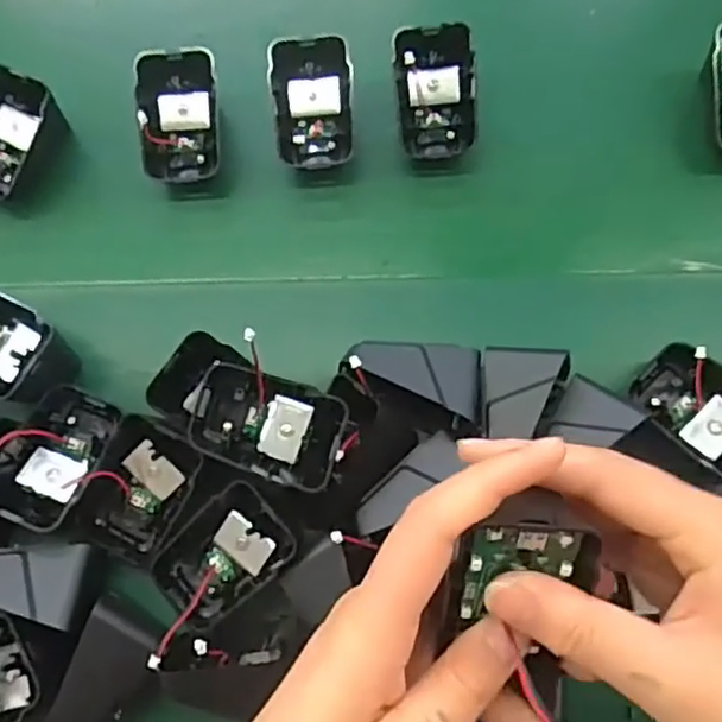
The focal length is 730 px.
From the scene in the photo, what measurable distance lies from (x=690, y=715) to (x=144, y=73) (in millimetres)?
386

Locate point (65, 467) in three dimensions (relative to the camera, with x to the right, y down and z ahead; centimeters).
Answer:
(-14.7, 5.3, 36.6)

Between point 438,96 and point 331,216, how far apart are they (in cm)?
8.9

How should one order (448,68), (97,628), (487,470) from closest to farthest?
(487,470), (97,628), (448,68)

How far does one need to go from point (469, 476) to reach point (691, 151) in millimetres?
305

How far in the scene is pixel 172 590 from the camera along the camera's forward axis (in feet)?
1.151

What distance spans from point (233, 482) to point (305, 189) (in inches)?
7.09

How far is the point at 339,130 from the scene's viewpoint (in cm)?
40.8

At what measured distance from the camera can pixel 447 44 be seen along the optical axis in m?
0.399

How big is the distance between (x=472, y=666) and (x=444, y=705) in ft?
0.047

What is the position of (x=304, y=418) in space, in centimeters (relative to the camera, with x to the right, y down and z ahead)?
(-2.6, 2.7, 33.9)

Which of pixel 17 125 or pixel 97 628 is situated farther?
pixel 17 125

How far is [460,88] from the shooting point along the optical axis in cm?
40.7

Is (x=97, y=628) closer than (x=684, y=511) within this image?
No

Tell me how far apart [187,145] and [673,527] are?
324mm

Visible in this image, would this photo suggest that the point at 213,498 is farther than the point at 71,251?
No

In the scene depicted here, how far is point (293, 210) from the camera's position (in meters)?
0.426

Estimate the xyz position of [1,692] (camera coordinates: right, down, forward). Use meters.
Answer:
(-0.170, 0.157, 0.346)

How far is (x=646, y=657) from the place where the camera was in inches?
8.48

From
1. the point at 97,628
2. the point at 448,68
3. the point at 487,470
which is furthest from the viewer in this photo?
the point at 448,68

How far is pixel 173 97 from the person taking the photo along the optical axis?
409mm

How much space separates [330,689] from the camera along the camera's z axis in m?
0.213

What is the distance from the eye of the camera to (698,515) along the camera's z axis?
0.212 m
